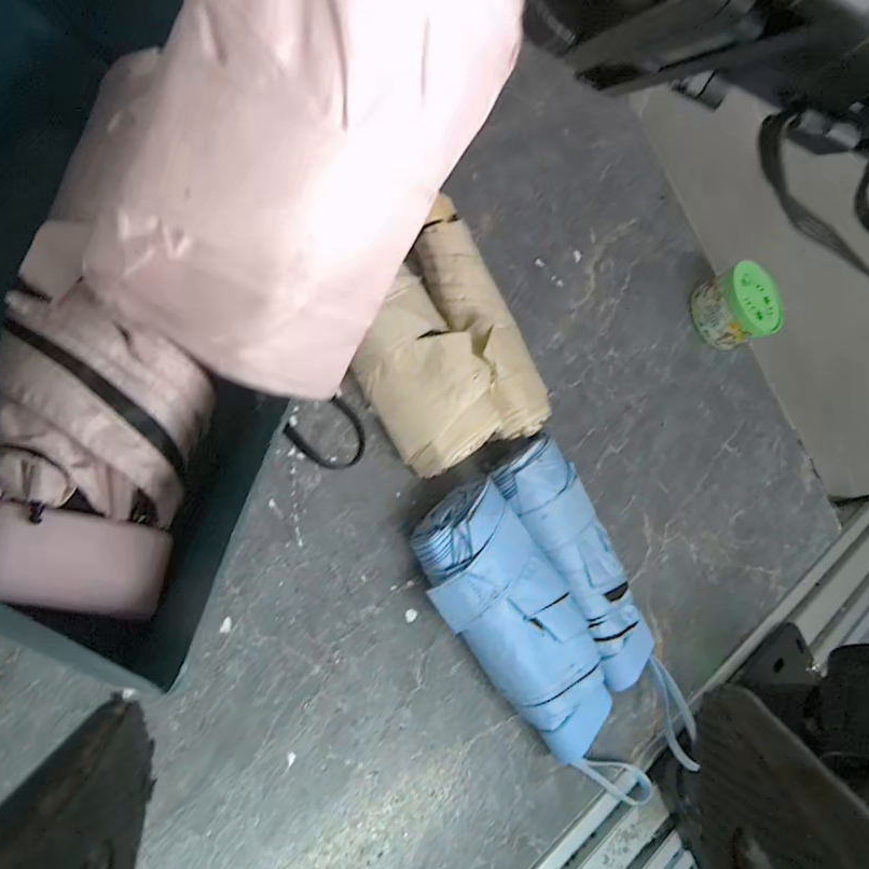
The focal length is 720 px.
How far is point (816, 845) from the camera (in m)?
0.07
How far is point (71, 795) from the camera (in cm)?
7.5
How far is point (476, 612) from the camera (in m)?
0.42
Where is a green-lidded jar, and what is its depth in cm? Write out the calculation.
Pixel: (739, 311)
Edges: (693, 321), (778, 290)
Size in the image = √((778 − 693)² + (321 − 290)²) = 90 px
Real size ≈ 8.3 cm
Distance = focal length × real size / size in the image = 720 × 8.3 / 90 = 66.4 cm
